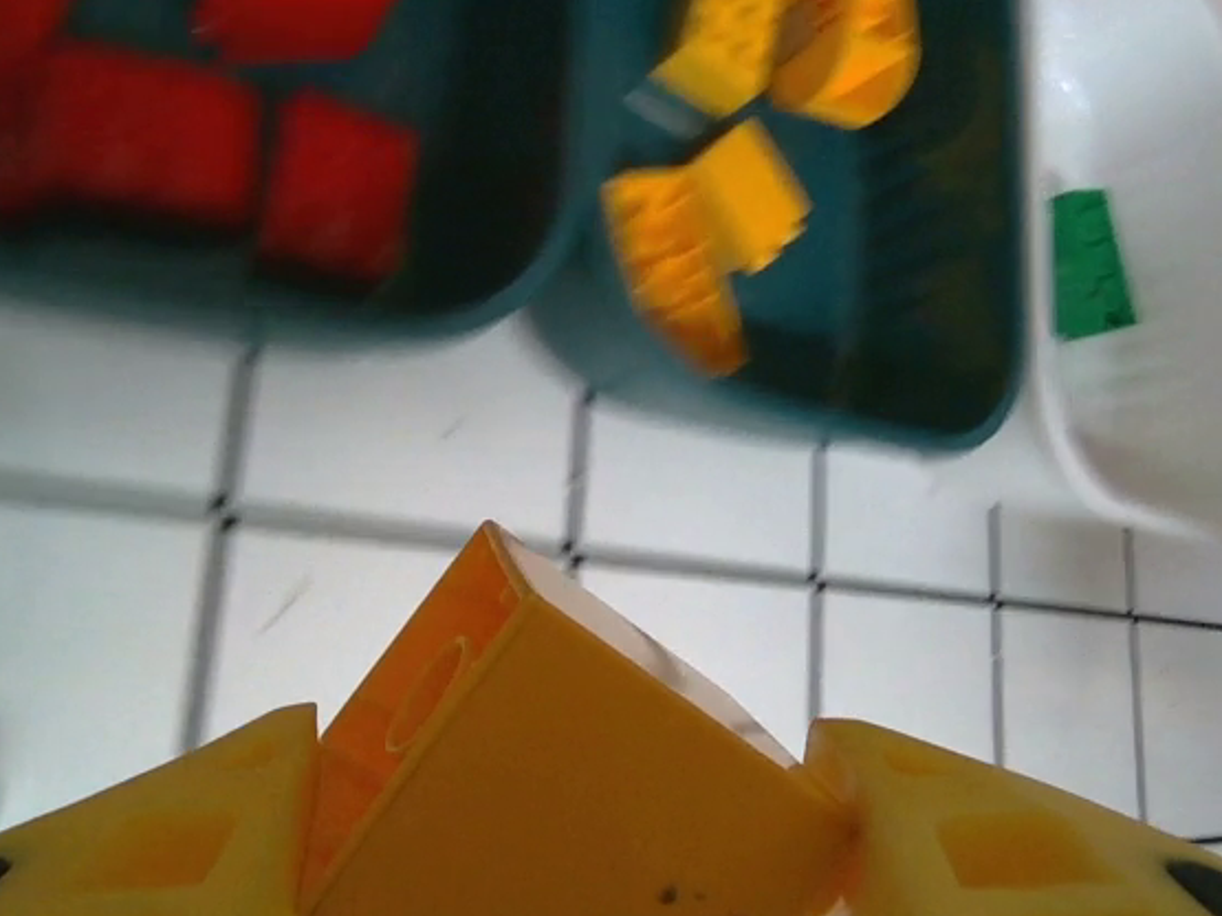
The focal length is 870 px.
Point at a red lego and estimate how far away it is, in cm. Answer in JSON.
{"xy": [344, 161], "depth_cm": 21.8}
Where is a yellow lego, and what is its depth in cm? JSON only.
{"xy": [716, 71], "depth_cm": 28.8}
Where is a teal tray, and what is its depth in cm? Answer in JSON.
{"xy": [881, 326], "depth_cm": 31.8}
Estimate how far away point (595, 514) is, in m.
0.27
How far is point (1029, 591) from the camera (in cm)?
36.4
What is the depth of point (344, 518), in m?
0.23
